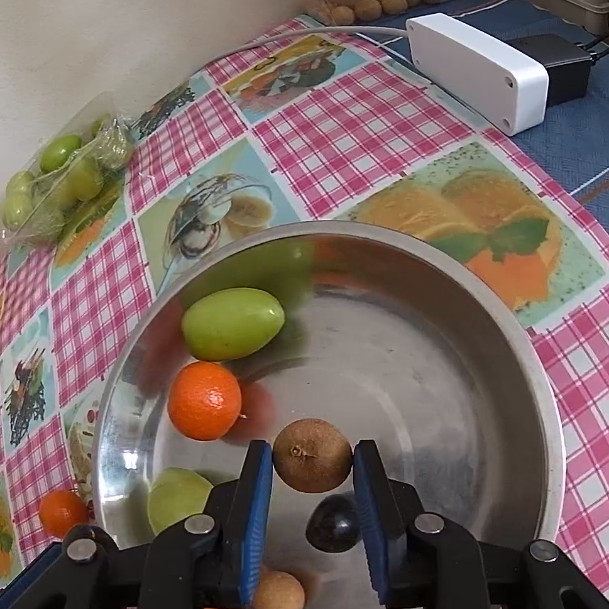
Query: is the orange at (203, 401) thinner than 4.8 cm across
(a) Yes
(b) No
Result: a
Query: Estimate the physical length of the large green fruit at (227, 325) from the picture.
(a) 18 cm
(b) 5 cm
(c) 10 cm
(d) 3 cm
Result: b
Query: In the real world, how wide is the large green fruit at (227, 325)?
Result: 4 cm
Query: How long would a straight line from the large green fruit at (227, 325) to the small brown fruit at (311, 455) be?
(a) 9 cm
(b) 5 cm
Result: a
